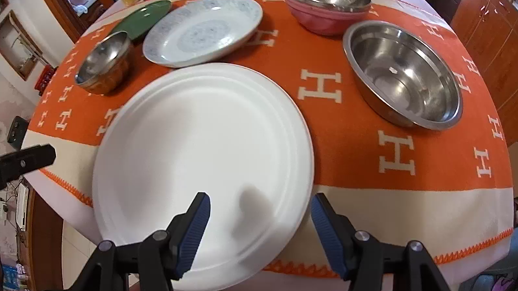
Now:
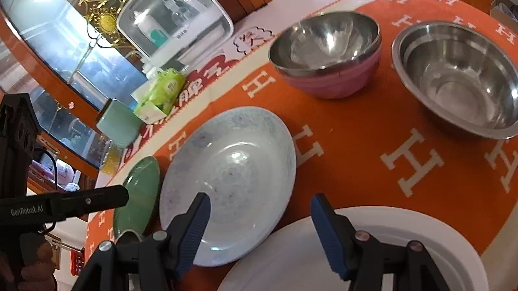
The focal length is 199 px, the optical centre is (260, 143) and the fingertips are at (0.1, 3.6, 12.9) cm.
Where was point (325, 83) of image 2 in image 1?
[300, 7]
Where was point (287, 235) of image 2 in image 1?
[210, 65]
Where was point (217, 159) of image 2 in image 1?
[210, 19]
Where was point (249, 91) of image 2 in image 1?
out of view
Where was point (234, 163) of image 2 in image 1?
[218, 25]
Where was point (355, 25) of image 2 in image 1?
out of view
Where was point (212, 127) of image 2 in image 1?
[223, 0]
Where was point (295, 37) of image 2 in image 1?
out of view
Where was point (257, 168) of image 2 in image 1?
[228, 32]
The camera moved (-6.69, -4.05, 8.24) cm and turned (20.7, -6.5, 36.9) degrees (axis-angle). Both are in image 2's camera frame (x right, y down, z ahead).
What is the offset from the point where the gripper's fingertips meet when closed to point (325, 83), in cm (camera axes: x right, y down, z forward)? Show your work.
In image 1: (300, 7)
Lens distortion: too large to triangulate
Depth ≈ 15.6 cm
Right of the camera ≈ 5.5 cm
Down from the camera ≈ -5.1 cm
Offset = (right, down, depth) - fingertips = (5.5, -5.1, 15.6) - (0.1, 3.6, 12.9) = (5.4, -8.7, 2.7) cm
Between the fingers? no
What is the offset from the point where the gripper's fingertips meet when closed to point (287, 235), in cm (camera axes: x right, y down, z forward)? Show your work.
In image 1: (210, 65)
Lens distortion: too large to triangulate
Depth ≈ 13.8 cm
Right of the camera ≈ 2.0 cm
Down from the camera ≈ 6.9 cm
Offset = (right, down, depth) - fingertips = (2.0, 6.9, 13.8) - (0.1, 3.6, 12.9) = (1.9, 3.3, 0.9) cm
Between the fingers? no
